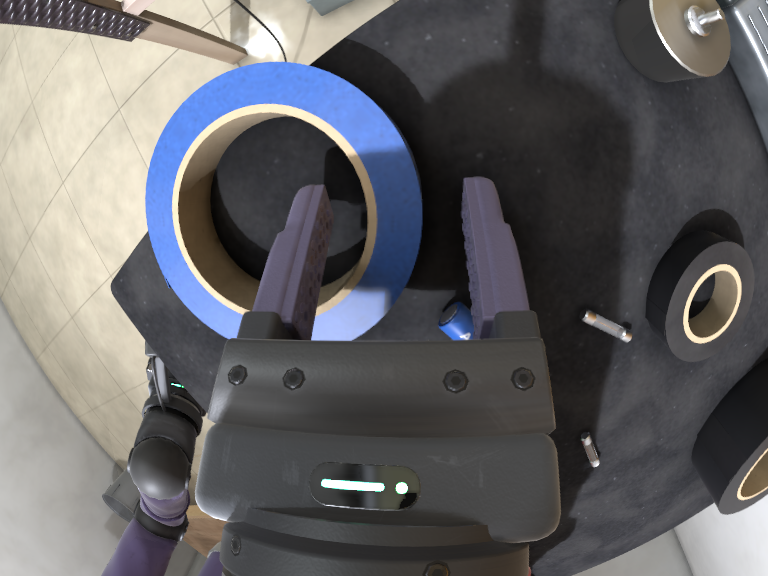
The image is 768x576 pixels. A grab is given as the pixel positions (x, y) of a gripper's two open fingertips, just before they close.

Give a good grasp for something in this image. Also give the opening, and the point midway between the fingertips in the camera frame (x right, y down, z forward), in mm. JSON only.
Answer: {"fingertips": [[654, 361], [733, 219]], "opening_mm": 84, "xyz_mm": [155, 2, 135]}

